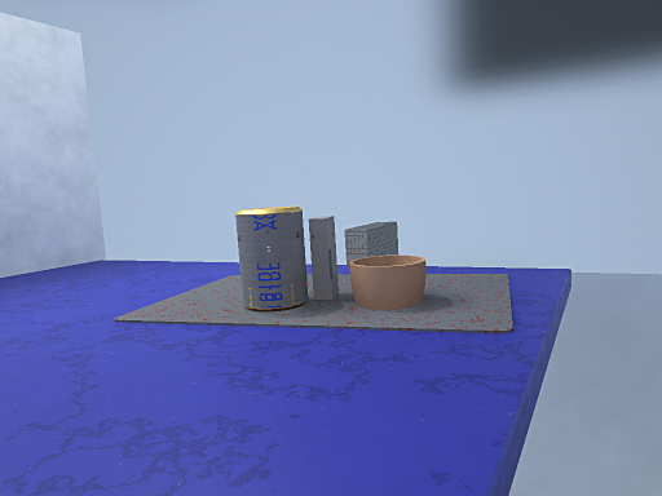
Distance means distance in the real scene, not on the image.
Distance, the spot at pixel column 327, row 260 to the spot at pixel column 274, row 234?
8 cm

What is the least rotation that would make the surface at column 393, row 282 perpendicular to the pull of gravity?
87 deg

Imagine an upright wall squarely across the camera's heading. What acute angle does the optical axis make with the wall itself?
83 deg

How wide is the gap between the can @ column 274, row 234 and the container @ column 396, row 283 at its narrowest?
5 cm

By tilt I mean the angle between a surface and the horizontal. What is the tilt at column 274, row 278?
90 deg

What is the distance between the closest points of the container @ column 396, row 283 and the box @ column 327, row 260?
3 cm

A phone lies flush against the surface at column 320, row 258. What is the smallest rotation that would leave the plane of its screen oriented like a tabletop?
90 deg

